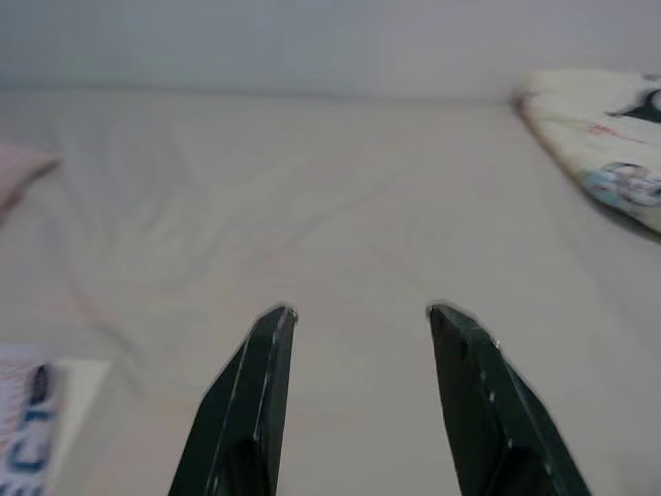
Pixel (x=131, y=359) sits 43 centimetres from the camera.
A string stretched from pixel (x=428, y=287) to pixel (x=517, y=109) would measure 61 centimetres.
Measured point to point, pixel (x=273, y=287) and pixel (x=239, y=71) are 60 centimetres apart.
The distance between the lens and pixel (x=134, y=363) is 43 centimetres.
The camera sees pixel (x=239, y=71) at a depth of 91 centimetres.
